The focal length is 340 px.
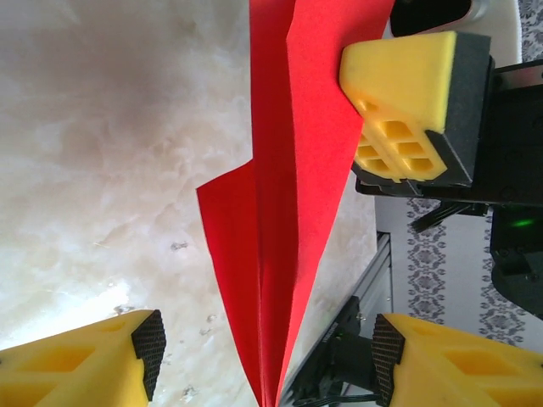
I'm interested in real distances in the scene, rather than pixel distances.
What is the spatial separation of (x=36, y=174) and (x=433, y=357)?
0.585 ft

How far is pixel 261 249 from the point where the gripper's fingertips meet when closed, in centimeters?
2.5

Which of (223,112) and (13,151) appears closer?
(13,151)

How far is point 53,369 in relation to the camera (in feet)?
0.228

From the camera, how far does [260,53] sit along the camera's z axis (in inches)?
3.81

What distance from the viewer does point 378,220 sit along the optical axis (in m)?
0.693

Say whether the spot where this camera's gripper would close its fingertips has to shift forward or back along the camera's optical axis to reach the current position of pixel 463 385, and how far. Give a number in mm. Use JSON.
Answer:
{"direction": "back", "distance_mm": 37}

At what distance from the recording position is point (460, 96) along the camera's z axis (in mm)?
116

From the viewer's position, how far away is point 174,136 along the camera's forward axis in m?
0.227

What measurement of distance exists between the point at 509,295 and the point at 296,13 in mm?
242

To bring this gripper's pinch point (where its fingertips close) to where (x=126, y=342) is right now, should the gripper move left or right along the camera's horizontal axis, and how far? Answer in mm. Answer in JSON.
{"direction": "left", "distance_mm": 31}

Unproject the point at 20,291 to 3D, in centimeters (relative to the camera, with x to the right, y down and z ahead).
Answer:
(-11.6, 4.0, 15.7)

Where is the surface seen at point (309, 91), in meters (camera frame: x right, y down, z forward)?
(0.013, -0.035, 0.102)

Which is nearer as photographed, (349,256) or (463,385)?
(463,385)

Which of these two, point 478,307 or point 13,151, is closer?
point 13,151

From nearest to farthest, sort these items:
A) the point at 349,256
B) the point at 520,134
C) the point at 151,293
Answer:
1. the point at 520,134
2. the point at 151,293
3. the point at 349,256

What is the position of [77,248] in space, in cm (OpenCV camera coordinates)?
(-10.1, 2.2, 17.8)

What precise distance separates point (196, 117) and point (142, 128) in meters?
0.047

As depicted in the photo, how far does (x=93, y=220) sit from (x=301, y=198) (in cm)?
13.4

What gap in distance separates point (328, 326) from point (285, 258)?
395 mm

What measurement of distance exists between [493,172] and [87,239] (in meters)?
0.202

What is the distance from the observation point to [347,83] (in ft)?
0.365

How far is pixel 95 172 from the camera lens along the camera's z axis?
0.184 m

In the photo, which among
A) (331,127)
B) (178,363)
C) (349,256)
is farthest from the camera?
(349,256)

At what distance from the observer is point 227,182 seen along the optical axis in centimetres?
12.1

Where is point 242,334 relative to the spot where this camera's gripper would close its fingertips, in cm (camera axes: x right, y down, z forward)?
(-0.9, 1.2, 2.6)

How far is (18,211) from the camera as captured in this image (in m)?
0.154
